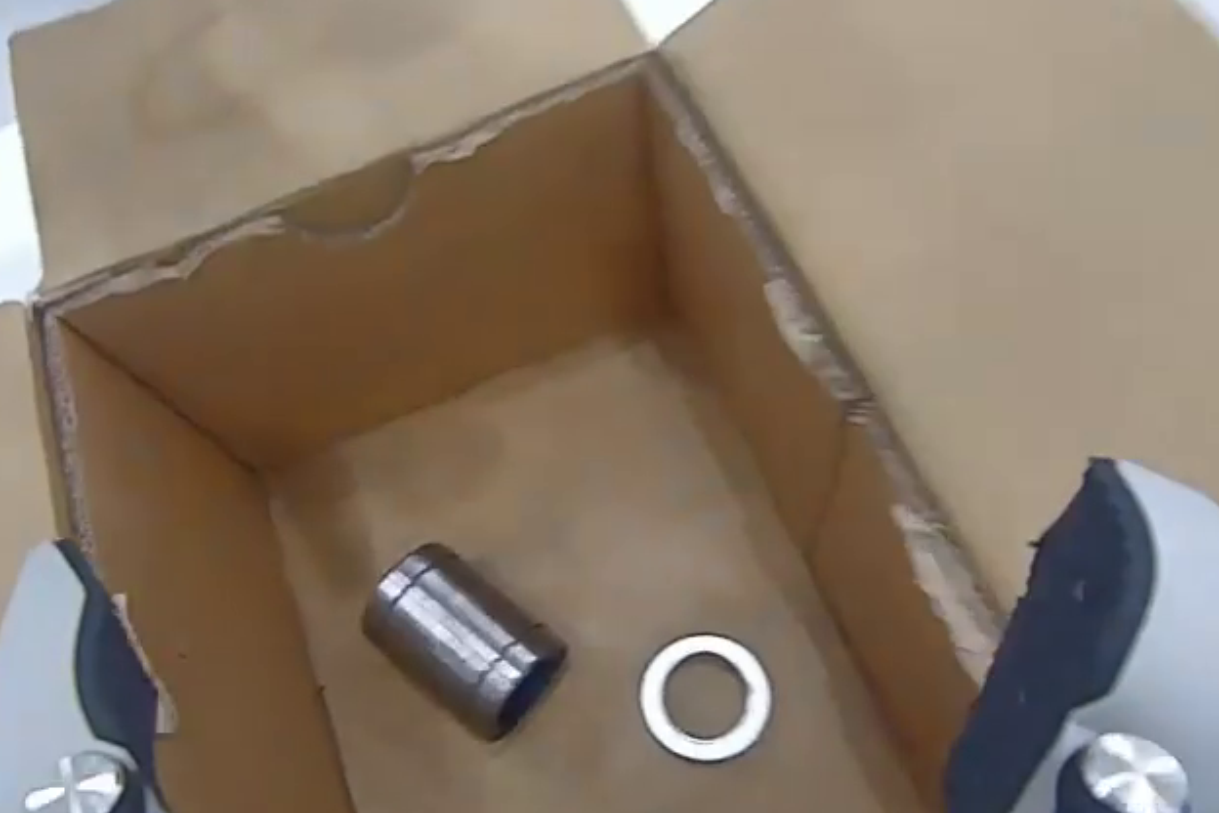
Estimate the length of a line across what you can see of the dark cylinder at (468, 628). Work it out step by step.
True span ≈ 4.9 cm
Opposite edges: (420, 689), (501, 589)
Span in the image = √((501 - 420)² + (689 - 589)²) = 129 px
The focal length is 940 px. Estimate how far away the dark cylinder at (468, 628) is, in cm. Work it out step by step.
Distance from the camera = focal length × true span / span in the image = 940 × 4.9 / 129 = 35.7 cm
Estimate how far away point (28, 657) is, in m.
0.096
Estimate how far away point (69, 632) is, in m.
0.097
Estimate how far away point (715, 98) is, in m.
0.290
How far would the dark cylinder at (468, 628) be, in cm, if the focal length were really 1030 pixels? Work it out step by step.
Distance from the camera = focal length × true span / span in the image = 1030 × 4.9 / 129 = 39.1 cm
